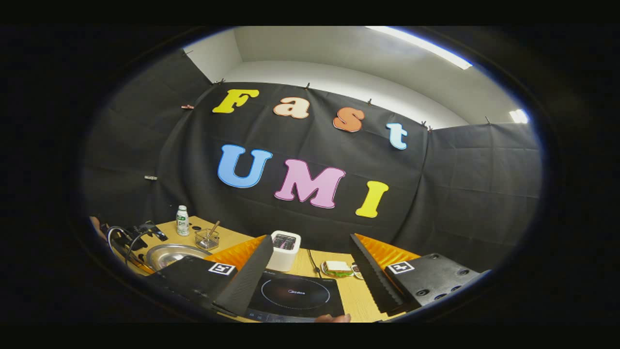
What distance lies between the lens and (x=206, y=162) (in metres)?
0.763

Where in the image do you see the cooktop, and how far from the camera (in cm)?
(295,293), 32.5 cm

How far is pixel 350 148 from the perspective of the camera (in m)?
0.793

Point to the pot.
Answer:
(169, 255)

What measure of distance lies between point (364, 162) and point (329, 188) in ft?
0.892

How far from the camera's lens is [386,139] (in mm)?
797

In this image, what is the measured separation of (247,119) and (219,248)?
0.841 meters

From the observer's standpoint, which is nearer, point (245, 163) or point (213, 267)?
point (213, 267)

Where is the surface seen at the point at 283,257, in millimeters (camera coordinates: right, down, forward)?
(-90, 267, 426)

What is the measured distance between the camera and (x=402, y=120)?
78.9 cm

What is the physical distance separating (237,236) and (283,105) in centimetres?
93.4

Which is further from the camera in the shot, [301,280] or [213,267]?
[301,280]

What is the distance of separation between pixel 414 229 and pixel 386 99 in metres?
1.105

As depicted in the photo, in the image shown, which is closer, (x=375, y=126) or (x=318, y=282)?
(x=318, y=282)

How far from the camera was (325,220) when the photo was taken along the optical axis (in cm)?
80.9

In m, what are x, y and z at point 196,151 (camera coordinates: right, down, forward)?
(-0.775, -0.264, 0.723)

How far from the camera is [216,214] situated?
0.789 m

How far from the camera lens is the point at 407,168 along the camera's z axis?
0.809 m

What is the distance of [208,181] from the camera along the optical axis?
77.4 centimetres
